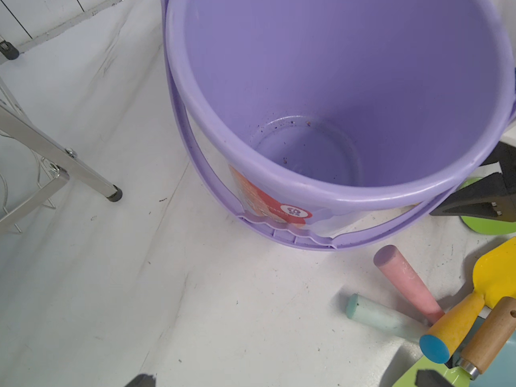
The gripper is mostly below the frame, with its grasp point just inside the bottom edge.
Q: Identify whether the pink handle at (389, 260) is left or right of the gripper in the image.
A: right
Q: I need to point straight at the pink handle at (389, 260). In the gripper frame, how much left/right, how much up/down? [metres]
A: right: 0.104 metres / down: 0.047 metres
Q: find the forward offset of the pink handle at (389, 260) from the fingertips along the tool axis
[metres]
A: 0.148 metres
